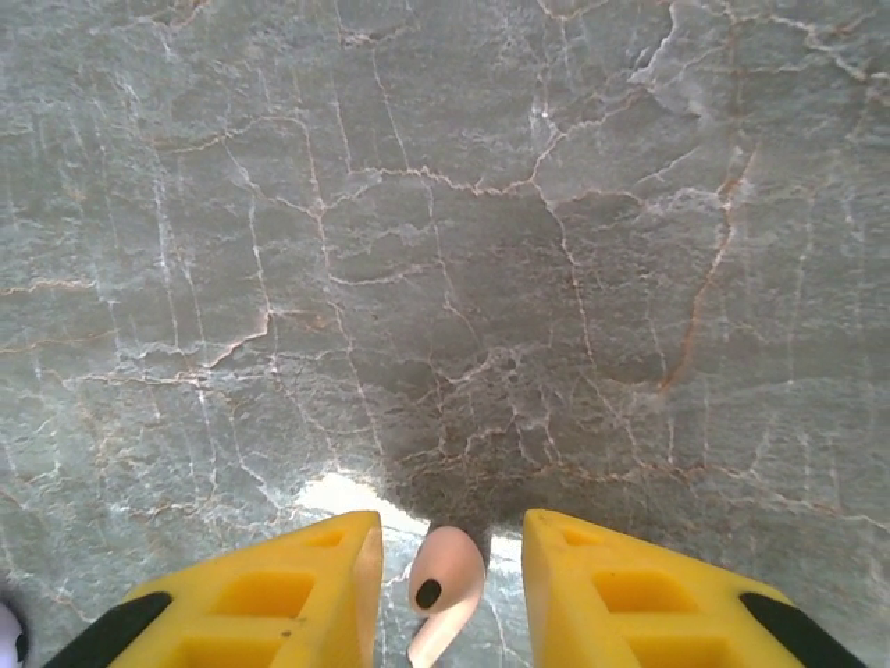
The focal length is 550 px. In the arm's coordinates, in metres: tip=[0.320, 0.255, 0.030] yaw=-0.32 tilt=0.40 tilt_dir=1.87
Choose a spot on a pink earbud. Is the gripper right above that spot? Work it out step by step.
Pink earbud: pixel (447, 583)
Going straight down, the gripper lands at: (458, 522)
Gap right in the image ~ 0.000 m
Gap up in the image ~ -0.006 m
Image right, in the arm's axes = (cos(yaw), sin(yaw)) = (cos(-0.32), sin(-0.32)) = (0.949, -0.315)
Image up, in the arm's axes = (-sin(yaw), cos(yaw)) = (0.315, 0.949)
Move = gap right * image right + gap up * image up = 0.000 * (0.949, -0.315) + (-0.006) * (0.315, 0.949) = (-0.002, -0.006) m
Goal = tip + move = (0.320, 0.255) + (-0.002, -0.006) = (0.318, 0.249) m
Length of the move = sqrt((-0.002)**2 + (-0.006)**2) = 0.006 m
Lined up (within 0.02 m)? 0.006 < 0.02, so yes
